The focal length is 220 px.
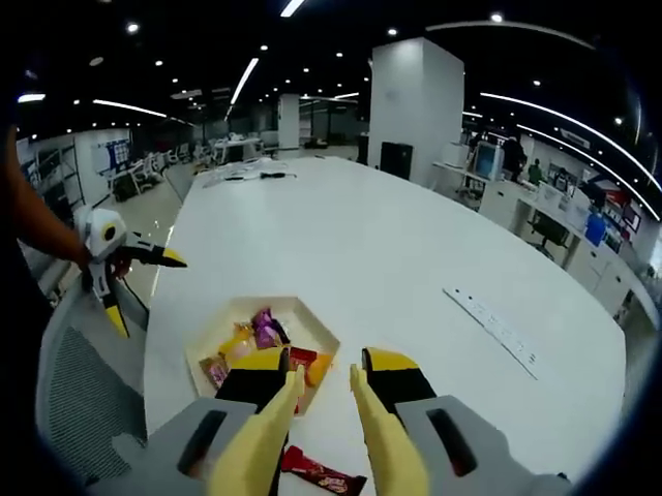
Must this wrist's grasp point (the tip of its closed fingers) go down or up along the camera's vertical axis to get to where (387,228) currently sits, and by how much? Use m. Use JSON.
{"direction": "up", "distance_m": 0.129}

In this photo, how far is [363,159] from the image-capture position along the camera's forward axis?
11.129 ft

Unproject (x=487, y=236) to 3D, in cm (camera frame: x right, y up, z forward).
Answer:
(58.4, 6.3, 63.9)

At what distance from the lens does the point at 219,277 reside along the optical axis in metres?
0.427

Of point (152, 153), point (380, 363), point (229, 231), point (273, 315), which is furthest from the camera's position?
point (152, 153)

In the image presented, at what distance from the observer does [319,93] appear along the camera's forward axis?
5.037m

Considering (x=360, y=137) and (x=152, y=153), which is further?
(x=152, y=153)

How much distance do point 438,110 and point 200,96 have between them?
5907 mm

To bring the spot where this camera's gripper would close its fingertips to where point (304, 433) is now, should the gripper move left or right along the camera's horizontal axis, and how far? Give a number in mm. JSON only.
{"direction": "left", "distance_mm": 38}

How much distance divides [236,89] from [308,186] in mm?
5758

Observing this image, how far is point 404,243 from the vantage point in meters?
0.570

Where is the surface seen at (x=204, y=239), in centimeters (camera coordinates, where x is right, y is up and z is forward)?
(-35.5, 4.1, 56.2)

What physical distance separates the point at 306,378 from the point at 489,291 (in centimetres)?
43.8

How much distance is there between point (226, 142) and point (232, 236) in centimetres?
545.5

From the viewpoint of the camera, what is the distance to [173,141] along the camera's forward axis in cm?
440.1

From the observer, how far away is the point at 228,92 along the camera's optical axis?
4.402m

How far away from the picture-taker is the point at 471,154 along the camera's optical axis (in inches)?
78.15

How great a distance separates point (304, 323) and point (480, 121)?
20.324 feet

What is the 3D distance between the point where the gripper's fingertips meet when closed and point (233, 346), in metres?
0.213

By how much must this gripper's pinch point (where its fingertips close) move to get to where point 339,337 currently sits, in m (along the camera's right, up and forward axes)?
(0.008, -0.075, 0.193)

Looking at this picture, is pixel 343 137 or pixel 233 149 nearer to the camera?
pixel 233 149

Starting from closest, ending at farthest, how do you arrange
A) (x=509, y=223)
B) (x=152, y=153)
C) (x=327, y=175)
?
(x=327, y=175) < (x=509, y=223) < (x=152, y=153)

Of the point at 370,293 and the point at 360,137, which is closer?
the point at 370,293

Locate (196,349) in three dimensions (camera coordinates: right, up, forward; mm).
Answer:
(-193, -142, 257)

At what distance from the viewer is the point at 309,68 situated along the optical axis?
3783 millimetres

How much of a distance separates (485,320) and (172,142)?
22.924 ft

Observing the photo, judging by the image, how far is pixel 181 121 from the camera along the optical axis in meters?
4.261
